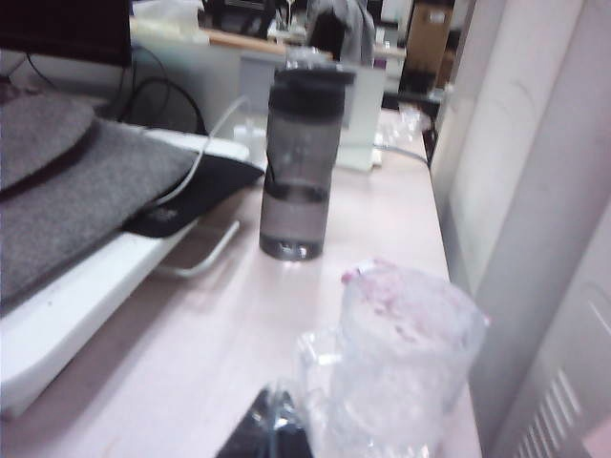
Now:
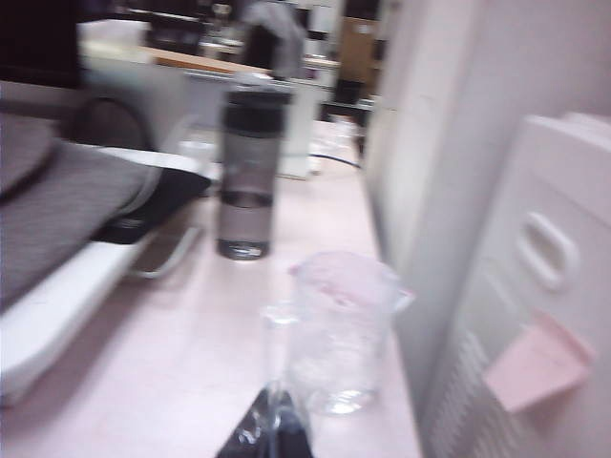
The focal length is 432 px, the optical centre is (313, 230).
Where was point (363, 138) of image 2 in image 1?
[432, 131]
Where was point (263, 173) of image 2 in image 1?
[316, 164]
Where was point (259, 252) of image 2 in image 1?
[308, 252]
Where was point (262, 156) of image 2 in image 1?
[314, 144]
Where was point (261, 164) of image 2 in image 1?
[313, 154]
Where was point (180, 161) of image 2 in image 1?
[230, 148]
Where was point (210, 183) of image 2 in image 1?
[260, 173]
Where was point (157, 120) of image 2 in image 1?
[211, 104]
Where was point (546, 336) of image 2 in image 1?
out of view
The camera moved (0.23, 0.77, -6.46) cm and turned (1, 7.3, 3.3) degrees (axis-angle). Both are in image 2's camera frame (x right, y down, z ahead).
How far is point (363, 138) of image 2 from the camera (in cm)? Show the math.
Same point in image 1: (432, 131)
Lens distortion: small
Corrected for the turn = (432, 131) rotated by (-1, -7.3, -3.3) degrees = (369, 136)
Shift in x = 369 - 363 = 6 px, too small to triangulate
Estimated depth ≈ 116.1 cm
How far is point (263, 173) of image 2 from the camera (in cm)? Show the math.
Same point in image 1: (316, 164)
Lens distortion: small
Corrected for the turn = (316, 164) rotated by (-1, -7.3, -3.3) degrees = (257, 173)
Shift in x = 257 - 263 = -6 px, too small to triangulate
Estimated depth ≈ 47.2 cm
